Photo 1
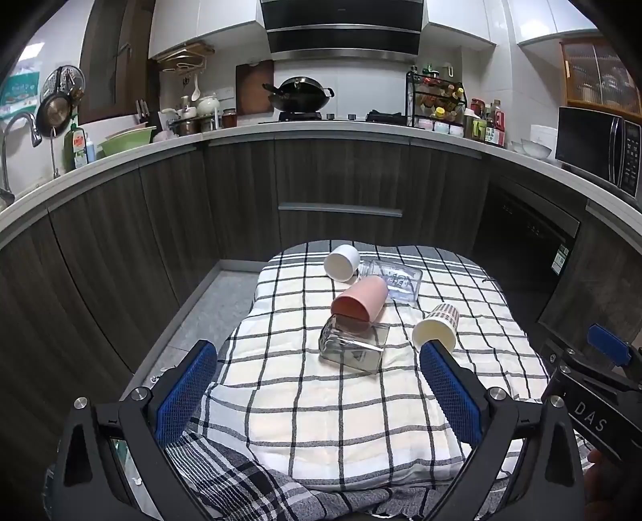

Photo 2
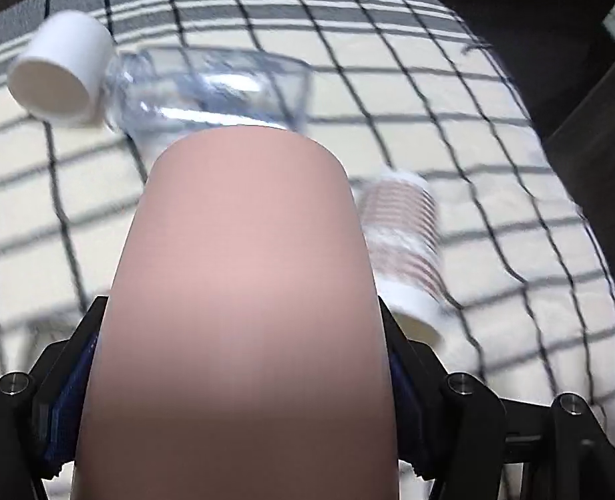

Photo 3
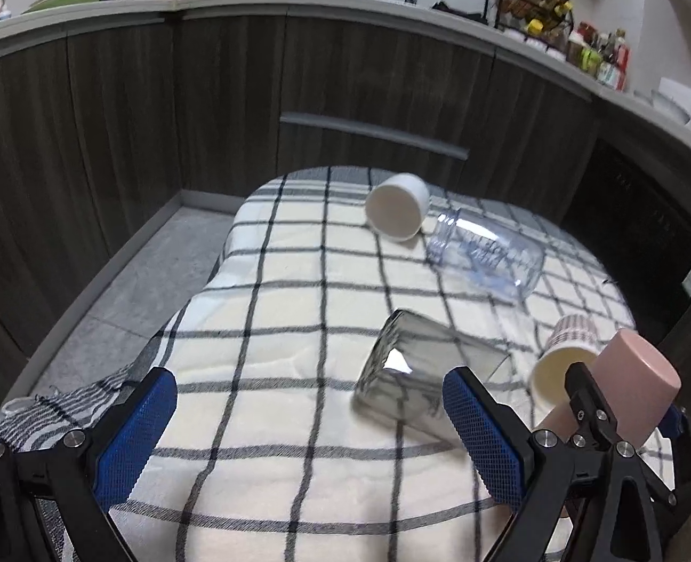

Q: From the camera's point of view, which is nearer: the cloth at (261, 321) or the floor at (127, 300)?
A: The cloth.
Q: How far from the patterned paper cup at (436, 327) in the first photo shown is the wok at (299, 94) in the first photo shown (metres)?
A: About 1.189 metres.
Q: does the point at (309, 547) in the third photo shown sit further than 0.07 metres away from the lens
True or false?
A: True.
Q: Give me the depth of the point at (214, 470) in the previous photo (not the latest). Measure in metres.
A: About 0.060 metres.
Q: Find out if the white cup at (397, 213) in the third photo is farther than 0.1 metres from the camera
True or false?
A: True.
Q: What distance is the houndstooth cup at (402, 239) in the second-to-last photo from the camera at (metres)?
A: About 0.203 metres.
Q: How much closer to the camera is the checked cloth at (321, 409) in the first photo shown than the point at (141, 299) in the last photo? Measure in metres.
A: 0.547 metres.
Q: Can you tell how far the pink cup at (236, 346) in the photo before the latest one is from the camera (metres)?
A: About 0.069 metres.
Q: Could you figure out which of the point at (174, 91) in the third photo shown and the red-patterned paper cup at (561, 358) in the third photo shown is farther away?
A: The point at (174, 91) in the third photo shown.
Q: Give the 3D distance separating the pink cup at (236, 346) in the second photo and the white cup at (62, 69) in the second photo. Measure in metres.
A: About 0.230 metres.
